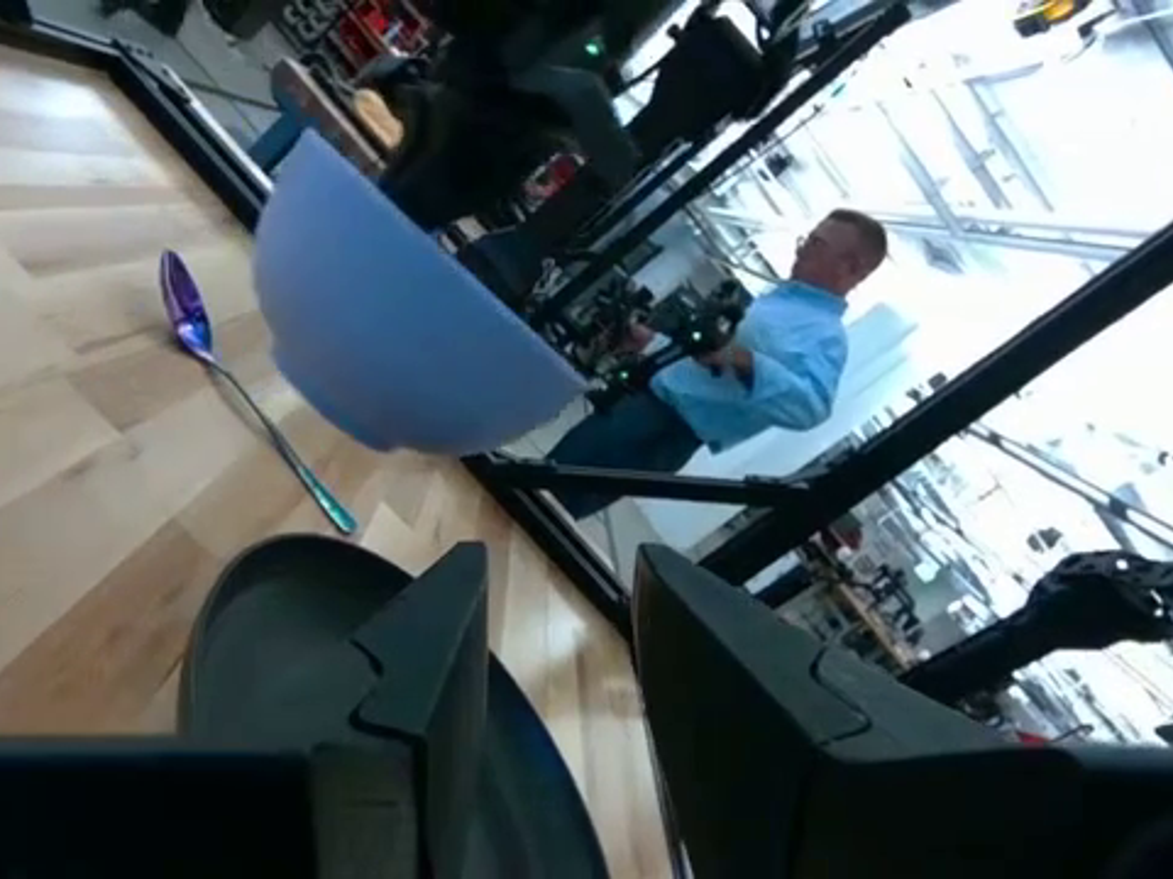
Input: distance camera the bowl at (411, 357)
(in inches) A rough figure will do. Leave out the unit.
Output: 10
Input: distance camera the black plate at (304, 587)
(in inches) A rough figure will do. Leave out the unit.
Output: 15
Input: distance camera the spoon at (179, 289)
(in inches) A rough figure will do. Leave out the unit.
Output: 19
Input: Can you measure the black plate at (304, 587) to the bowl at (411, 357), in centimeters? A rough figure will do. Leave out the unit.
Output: 18
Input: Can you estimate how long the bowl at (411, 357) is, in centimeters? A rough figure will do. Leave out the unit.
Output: 11
